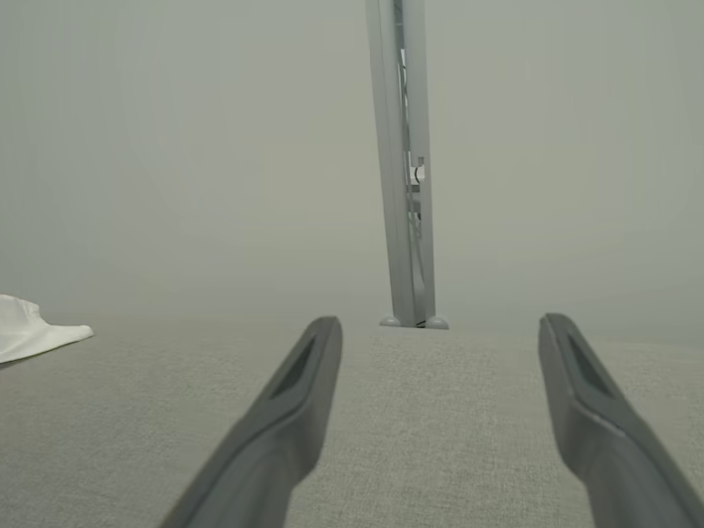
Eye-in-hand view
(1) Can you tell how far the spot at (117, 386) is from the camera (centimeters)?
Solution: 44.4 centimetres
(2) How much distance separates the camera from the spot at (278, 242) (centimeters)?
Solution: 83.7 centimetres
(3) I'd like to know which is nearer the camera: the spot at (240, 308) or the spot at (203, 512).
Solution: the spot at (203, 512)
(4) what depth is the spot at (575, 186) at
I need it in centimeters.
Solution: 64.0 centimetres
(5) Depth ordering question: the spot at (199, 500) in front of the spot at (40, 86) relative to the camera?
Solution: yes
